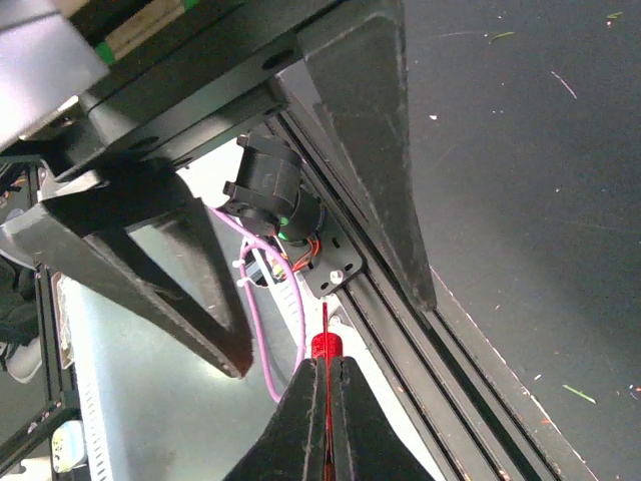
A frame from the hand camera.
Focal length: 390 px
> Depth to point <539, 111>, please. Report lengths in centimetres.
39.6 cm.
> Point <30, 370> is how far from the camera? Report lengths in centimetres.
I'd say 89.7 cm.
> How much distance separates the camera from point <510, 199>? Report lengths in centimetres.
It's roughly 38.4 cm from the lens.
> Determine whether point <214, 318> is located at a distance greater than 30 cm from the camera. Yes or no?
no
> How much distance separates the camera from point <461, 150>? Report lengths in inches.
It's roughly 16.7 in from the lens.
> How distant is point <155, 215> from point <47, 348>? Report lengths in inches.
It's about 29.5 in.
